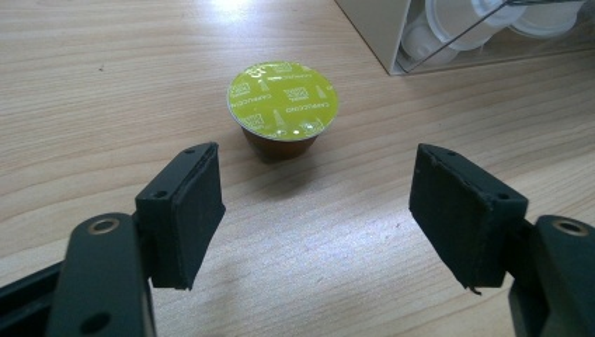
> i need the depth for the capsule at (x=282, y=107)
[mm]
142
> i need the depth for the point at (x=465, y=131)
[mm]
198
> i need the depth for the point at (x=396, y=96)
[mm]
210
> i need the depth for the point at (x=438, y=73)
[mm]
229
